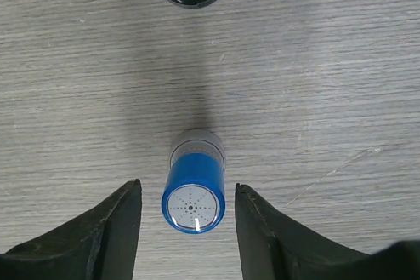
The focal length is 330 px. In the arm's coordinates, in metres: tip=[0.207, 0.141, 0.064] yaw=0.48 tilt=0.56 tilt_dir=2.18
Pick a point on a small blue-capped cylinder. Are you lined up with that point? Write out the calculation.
Small blue-capped cylinder: at (192, 200)
Spot straight below the gripper: (187, 192)
Offset right in the picture ≈ 0.003 m
Offset up in the picture ≈ 0.002 m
Picture right, in the arm's axes = (cos(yaw), sin(yaw)) = (cos(0.48), sin(0.48)) = (0.887, 0.462)
Picture up, in the arm's axes = (-sin(yaw), cos(yaw)) = (-0.462, 0.887)
Move = offset right · picture right + offset up · picture up = 0.003 · (0.887, 0.462) + 0.002 · (-0.462, 0.887) = (0.002, 0.003) m
New position = tip + move = (0.207, 0.141) + (0.002, 0.003) = (0.209, 0.144) m
Length of the move = √(0.002² + 0.003²) = 0.004 m
Lined up (within 0.02 m)? 0.004 < 0.02, so yes
